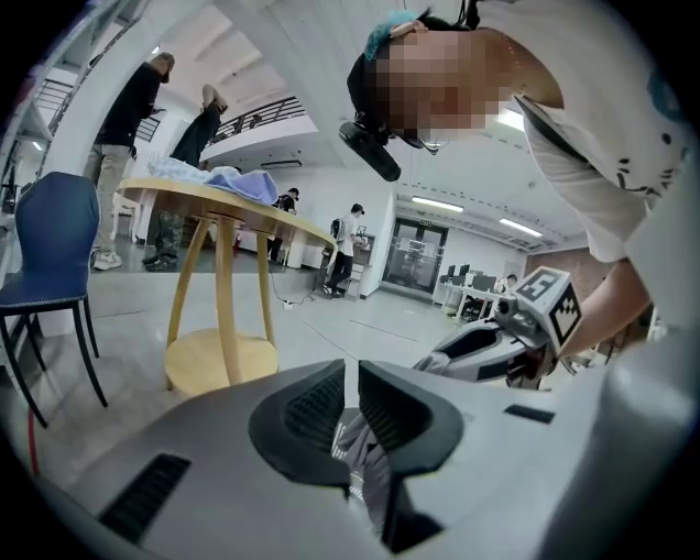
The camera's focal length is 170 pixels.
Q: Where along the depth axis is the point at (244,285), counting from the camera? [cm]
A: The point at (244,285) sits about 168.8 cm away.
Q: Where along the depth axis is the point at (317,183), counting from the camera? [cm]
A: The point at (317,183) sits about 351.5 cm away.
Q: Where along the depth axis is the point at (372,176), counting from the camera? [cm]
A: The point at (372,176) sits about 317.9 cm away.
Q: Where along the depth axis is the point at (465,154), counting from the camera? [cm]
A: The point at (465,154) sits about 200.0 cm away.
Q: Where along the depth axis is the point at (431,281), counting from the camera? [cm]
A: The point at (431,281) sits about 454.8 cm away.
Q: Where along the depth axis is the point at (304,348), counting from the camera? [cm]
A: The point at (304,348) sits about 115.7 cm away.
